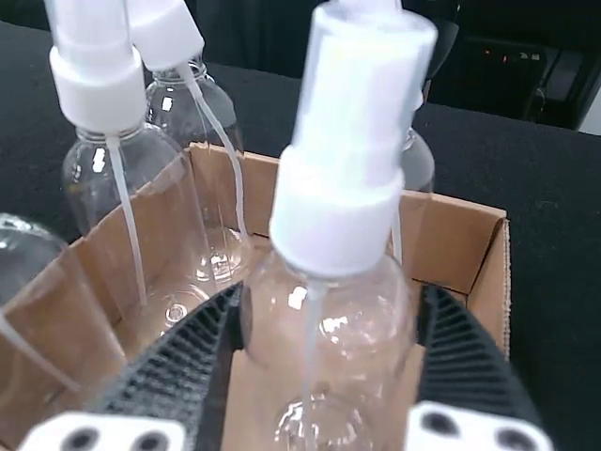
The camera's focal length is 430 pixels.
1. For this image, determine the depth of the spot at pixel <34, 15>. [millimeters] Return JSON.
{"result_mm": 1521}
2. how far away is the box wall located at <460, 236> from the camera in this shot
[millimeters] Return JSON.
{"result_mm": 198}
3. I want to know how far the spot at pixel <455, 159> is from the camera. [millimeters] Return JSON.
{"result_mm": 278}
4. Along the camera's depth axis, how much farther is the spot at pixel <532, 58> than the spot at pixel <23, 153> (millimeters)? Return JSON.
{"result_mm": 1128}
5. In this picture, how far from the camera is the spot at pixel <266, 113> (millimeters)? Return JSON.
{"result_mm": 321}
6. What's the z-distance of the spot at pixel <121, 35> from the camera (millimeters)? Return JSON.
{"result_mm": 110}
